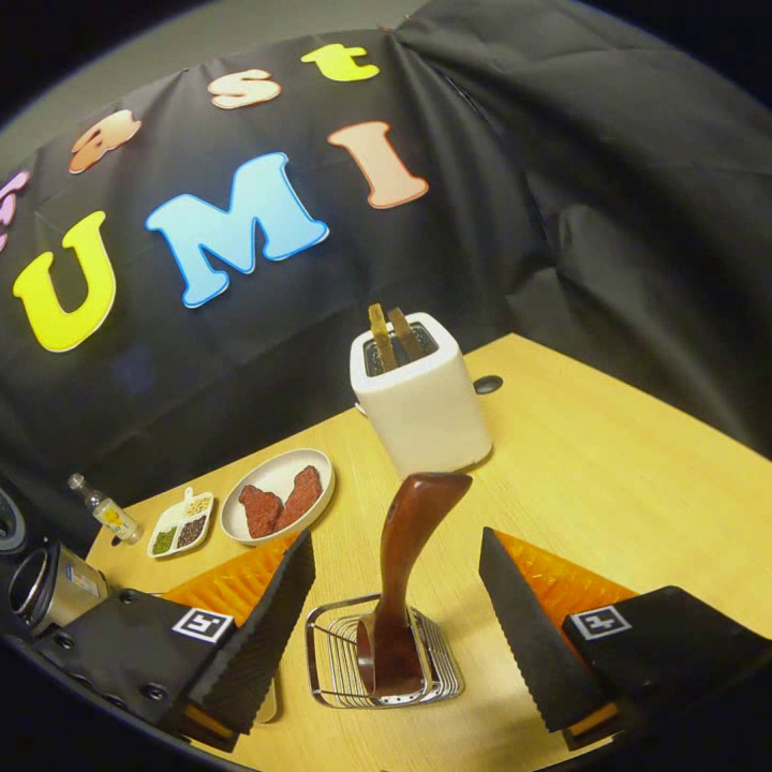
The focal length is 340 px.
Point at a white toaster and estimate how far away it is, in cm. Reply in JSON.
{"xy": [419, 400], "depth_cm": 34.8}
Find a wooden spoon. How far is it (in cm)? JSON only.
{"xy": [429, 494], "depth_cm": 13.3}
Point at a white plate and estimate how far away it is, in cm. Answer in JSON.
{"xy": [271, 475], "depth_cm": 53.9}
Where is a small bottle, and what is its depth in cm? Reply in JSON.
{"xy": [129, 532], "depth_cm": 48.3}
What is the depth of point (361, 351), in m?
0.451
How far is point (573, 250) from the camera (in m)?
0.698
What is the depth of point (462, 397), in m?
0.354
